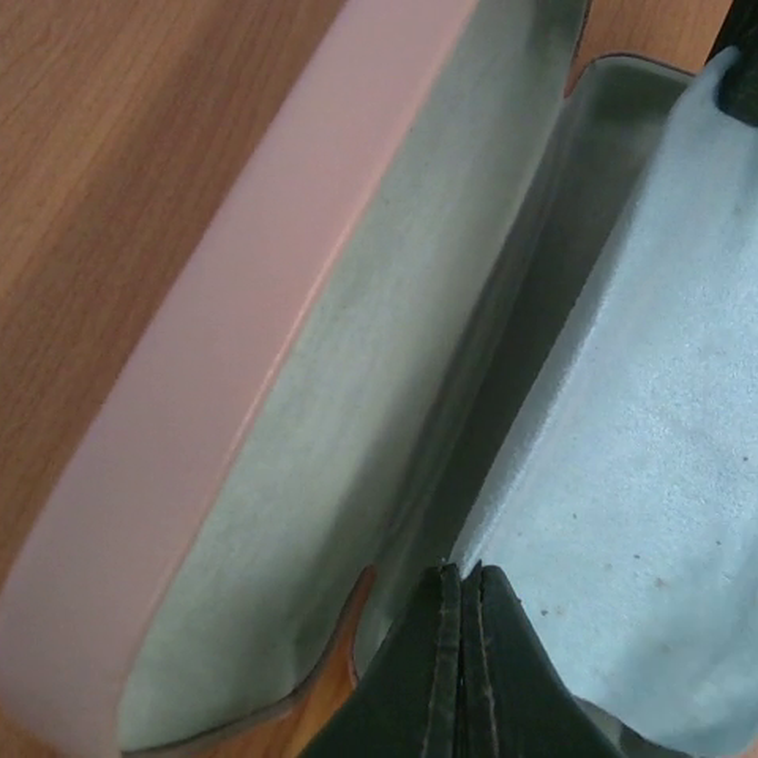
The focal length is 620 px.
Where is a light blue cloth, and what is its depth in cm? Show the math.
Pixel: (648, 509)
Opposite edges: (594, 703), (746, 127)
Apparent span = √((746 − 594)² + (703 − 127)²) = 596 px
Real span ≈ 12.0 cm
Depth = focal length × real span ÷ apparent span = 620 × 12.0 ÷ 596 = 12.5 cm
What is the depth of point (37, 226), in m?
0.147
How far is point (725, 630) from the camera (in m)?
0.115
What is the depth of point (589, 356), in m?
0.113
